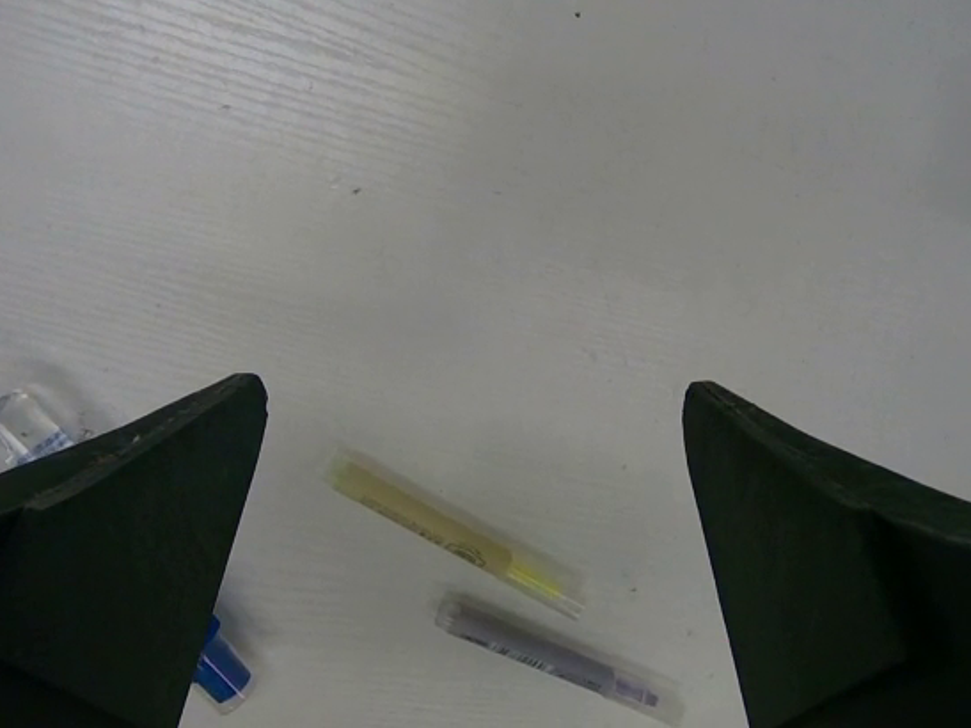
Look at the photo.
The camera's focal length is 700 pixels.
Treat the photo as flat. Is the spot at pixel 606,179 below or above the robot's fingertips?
In the photo, the spot at pixel 606,179 is above the robot's fingertips.
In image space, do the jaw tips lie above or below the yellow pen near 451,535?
In the shot, the jaw tips are above the yellow pen near 451,535.
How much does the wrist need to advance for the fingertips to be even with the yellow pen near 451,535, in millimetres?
24 mm more.
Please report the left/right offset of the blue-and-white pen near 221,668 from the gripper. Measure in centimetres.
From here, 9.0 cm to the left.
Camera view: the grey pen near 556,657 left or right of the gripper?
The grey pen near 556,657? right.
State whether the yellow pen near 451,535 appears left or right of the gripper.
Hmm, left.
